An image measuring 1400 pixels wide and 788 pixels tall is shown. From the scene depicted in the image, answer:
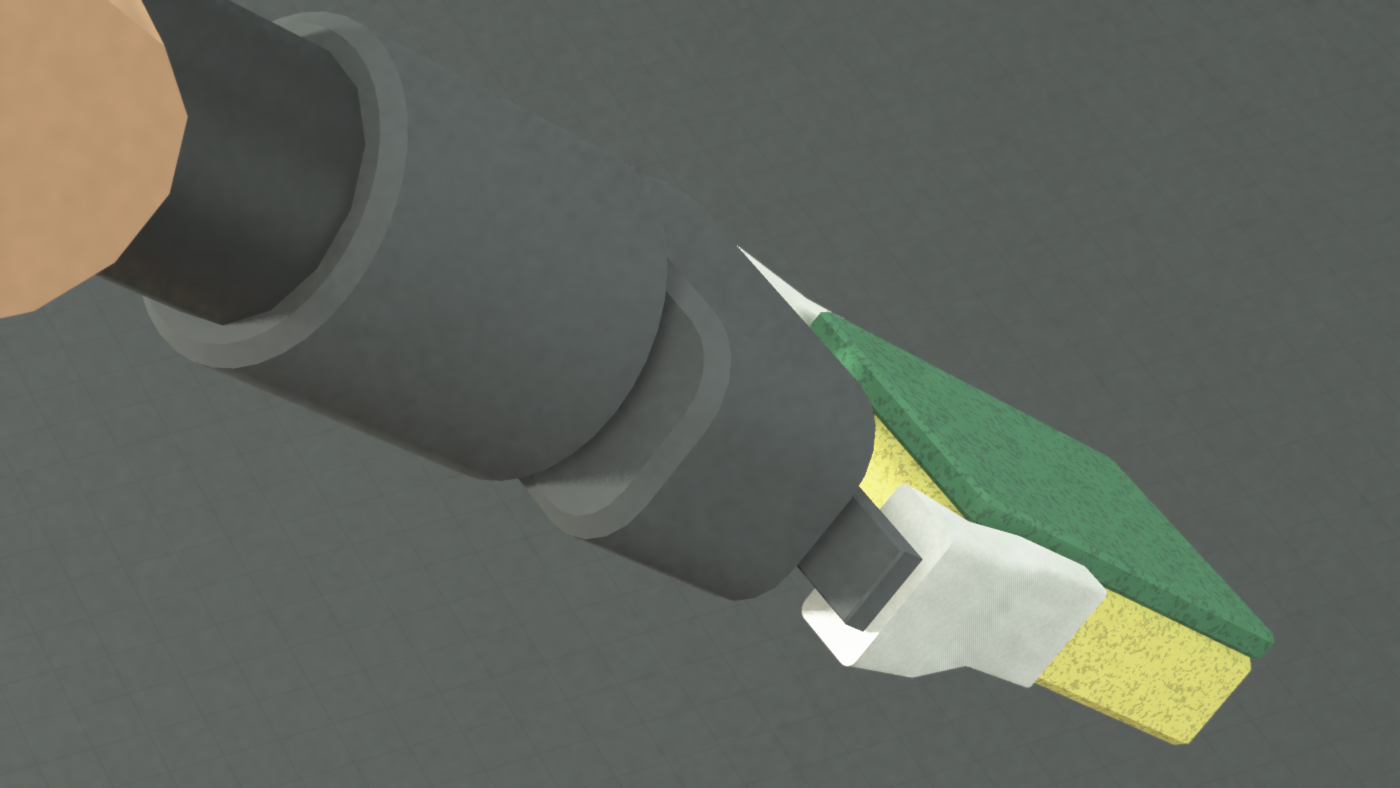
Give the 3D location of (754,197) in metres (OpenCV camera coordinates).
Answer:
(0.018, -0.066, 1.448)

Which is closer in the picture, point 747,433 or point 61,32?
point 61,32

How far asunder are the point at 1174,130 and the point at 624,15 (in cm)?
19.9

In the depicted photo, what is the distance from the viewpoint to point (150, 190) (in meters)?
0.615

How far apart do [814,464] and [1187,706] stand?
144 millimetres

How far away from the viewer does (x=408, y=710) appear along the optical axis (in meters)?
1.258

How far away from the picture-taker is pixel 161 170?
61.3cm

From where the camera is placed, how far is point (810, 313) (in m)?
0.807

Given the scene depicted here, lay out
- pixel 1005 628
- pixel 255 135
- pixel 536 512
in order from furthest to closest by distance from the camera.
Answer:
1. pixel 536 512
2. pixel 1005 628
3. pixel 255 135

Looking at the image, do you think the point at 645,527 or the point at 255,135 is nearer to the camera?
the point at 255,135

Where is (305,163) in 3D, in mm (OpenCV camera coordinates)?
(-60, -35, 648)

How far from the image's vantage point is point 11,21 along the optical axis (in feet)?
1.922

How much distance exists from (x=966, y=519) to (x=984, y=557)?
3.8cm

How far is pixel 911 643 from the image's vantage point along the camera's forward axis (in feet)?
2.396

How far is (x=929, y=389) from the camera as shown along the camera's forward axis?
806mm

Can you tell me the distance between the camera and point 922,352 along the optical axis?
54.87 inches

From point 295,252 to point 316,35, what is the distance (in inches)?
1.59

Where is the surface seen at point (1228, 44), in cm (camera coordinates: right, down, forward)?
(18.9, -12.5, 153.0)

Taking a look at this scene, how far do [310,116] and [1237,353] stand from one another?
2.595ft

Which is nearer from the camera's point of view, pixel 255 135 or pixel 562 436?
pixel 255 135

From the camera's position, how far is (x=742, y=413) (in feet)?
2.288

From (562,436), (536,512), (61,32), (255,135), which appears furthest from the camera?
(536,512)
